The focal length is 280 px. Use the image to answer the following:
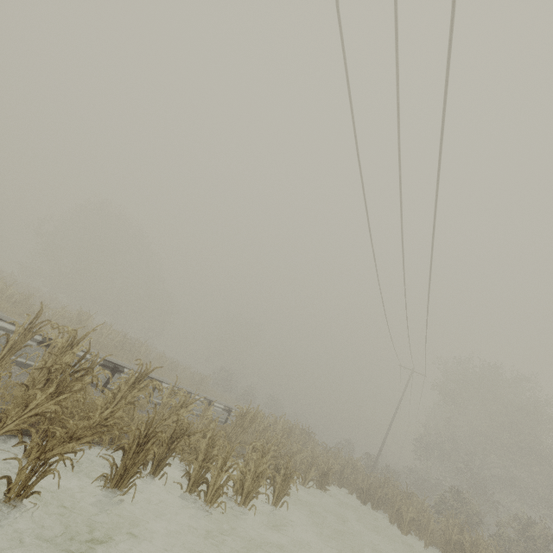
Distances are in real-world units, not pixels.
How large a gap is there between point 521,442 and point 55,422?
34.2 m

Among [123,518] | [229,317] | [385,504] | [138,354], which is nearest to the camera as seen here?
[123,518]

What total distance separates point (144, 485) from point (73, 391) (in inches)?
111

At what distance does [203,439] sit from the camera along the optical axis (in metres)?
7.53

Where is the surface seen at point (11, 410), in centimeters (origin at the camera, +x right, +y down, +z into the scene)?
(-432, 219, 451)

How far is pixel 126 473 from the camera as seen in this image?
4.95m

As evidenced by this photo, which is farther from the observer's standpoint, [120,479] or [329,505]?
[329,505]

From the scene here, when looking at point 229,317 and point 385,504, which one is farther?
point 229,317

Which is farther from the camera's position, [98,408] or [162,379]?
[162,379]

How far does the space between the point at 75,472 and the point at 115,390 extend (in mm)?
1639

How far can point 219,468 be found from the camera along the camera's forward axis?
632 centimetres

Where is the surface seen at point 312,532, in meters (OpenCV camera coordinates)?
(1.22, 8.70, 9.39)

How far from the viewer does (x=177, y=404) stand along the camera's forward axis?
7.22 m

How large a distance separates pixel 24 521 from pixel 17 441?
132 centimetres

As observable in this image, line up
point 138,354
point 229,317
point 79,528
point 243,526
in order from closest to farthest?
point 79,528 < point 243,526 < point 138,354 < point 229,317

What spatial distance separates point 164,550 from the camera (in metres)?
4.94

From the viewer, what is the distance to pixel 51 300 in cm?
2703

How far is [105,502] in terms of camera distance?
4.72 meters
